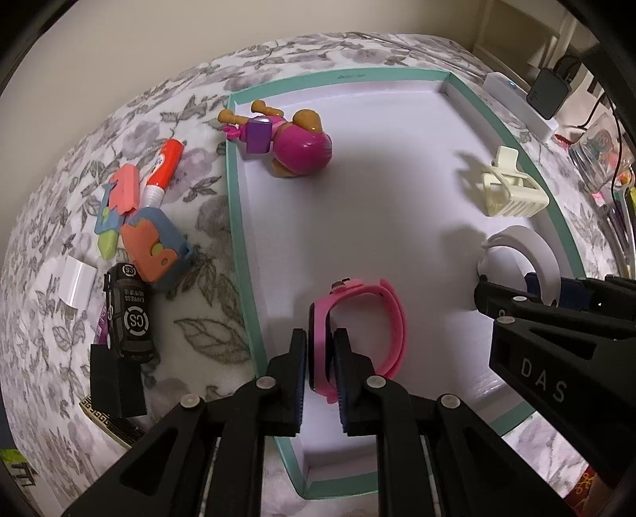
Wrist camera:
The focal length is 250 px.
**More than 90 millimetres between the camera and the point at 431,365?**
yes

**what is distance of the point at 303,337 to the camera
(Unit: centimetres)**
10.9 centimetres

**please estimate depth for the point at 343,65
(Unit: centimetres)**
21.5 centimetres

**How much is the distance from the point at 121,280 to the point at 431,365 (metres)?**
0.202 metres

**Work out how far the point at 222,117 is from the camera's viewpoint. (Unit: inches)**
5.4 inches

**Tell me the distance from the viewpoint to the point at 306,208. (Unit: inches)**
6.1 inches

